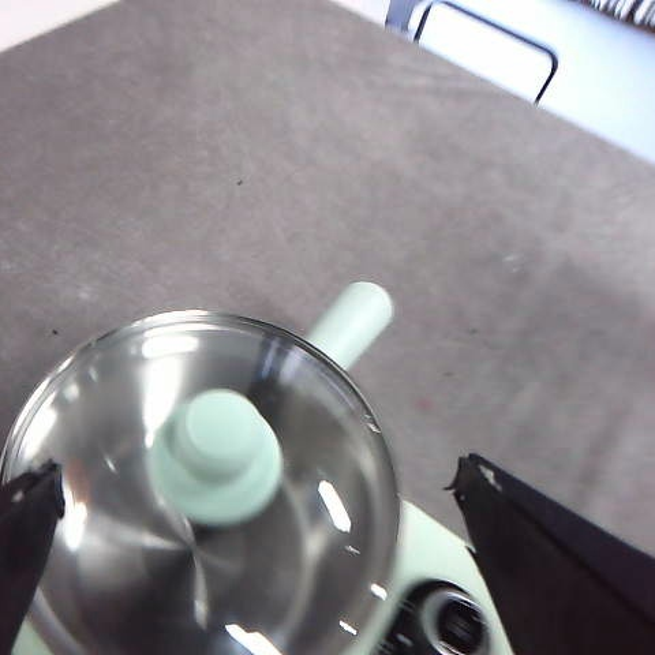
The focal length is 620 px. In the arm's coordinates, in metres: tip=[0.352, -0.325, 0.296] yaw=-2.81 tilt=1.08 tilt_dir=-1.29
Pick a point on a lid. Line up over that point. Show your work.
Lid: at (209, 478)
Going straight down, the gripper lands at: (232, 642)
Error right in the image ≈ -0.011 m
Error up in the image ≈ 0.044 m
Image right, in the arm's axes = (cos(yaw), sin(yaw)) = (cos(-2.81), sin(-2.81)) = (-0.946, -0.326)
Image up, in the arm's axes = (-sin(yaw), cos(yaw)) = (0.326, -0.946)
Move = error right × image right + error up × image up = -0.011 × (-0.946, -0.326) + 0.044 × (0.326, -0.946) = (0.025, -0.038) m
Target = tip + move = (0.352, -0.325) + (0.025, -0.038) = (0.377, -0.363) m
Length of the move = √(0.025² + (-0.038)²) = 0.045 m
Already lined up (within 0.02 m)? 0.045 ≥ 0.02, so no
